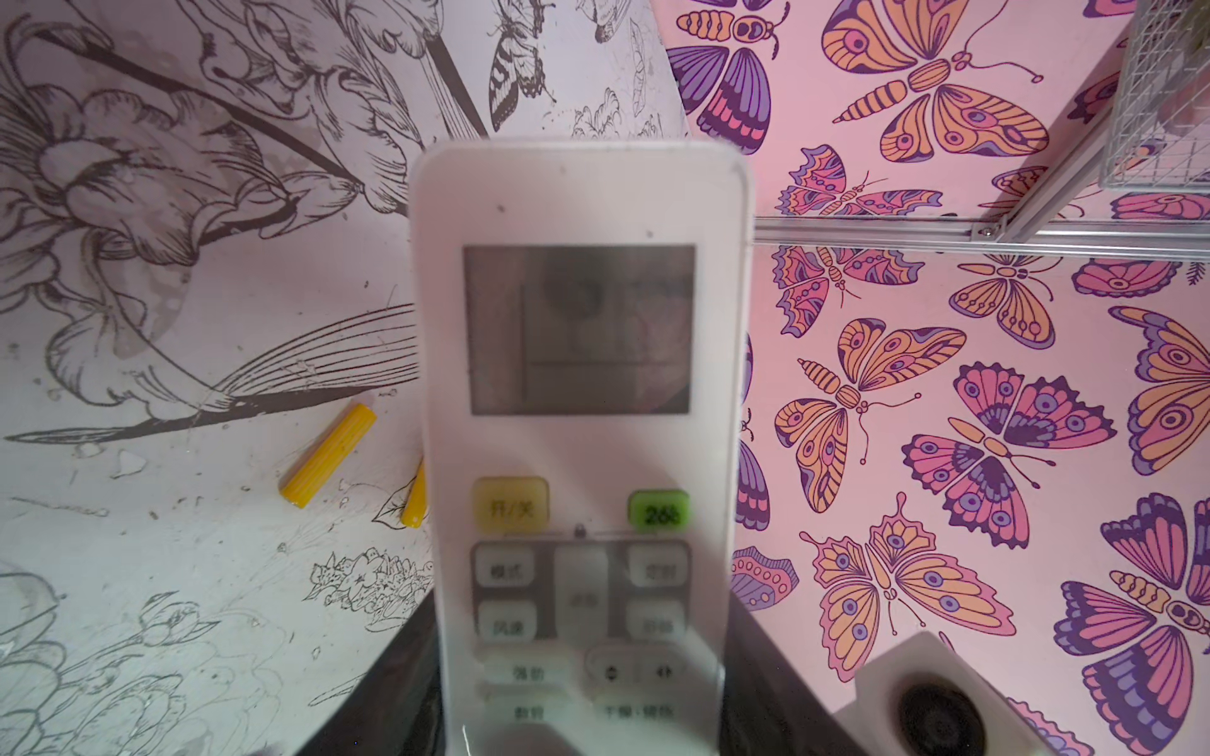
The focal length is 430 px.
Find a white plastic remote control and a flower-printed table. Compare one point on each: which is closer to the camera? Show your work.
White plastic remote control: at (575, 328), depth: about 6.1 cm
Flower-printed table: at (196, 589), depth: about 14.5 cm
Depths: 6.1 < 14.5
Closer: white plastic remote control
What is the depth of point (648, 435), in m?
0.066
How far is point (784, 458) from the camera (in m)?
0.715
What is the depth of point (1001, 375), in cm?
60.7
